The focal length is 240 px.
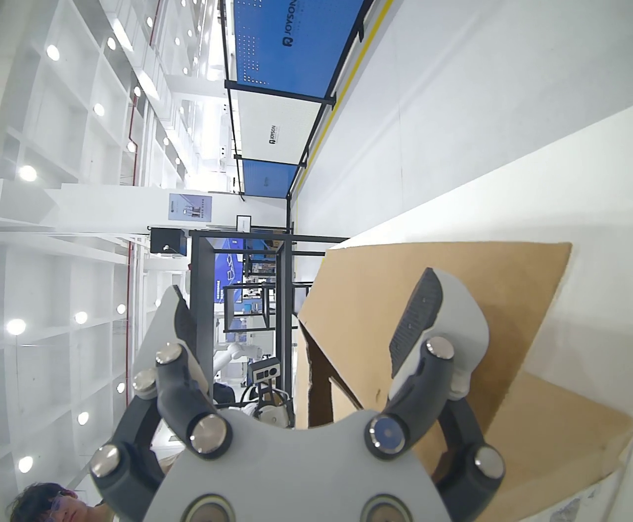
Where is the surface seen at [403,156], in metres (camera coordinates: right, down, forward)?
(0.592, -0.641, 1.416)

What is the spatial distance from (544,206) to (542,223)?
0.013m

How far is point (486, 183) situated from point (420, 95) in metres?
1.405

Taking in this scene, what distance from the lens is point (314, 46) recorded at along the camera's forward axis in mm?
2000

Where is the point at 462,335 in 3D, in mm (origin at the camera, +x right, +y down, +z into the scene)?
(51, 24, 76)

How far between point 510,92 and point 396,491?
3.989ft

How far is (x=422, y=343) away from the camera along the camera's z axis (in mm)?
78

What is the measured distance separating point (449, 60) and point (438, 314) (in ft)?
5.003

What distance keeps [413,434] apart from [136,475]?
7.3 centimetres

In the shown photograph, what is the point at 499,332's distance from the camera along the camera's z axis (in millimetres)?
113

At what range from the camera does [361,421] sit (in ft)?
0.198

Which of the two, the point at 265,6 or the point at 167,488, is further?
the point at 265,6

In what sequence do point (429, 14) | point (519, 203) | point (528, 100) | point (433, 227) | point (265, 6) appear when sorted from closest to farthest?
1. point (519, 203)
2. point (433, 227)
3. point (528, 100)
4. point (429, 14)
5. point (265, 6)

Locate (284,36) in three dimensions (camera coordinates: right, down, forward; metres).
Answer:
(-0.179, -1.945, 1.918)

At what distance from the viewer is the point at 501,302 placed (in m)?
0.118

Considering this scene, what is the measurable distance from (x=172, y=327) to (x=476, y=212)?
0.291 metres

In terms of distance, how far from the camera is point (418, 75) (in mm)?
1272

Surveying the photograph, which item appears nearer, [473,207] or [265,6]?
[473,207]

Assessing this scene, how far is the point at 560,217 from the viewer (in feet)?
0.535

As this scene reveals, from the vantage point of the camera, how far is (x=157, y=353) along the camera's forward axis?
7.7 centimetres

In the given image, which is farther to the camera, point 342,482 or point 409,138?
point 409,138

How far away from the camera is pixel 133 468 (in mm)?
60

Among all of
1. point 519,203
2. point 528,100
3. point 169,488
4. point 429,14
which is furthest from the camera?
point 429,14
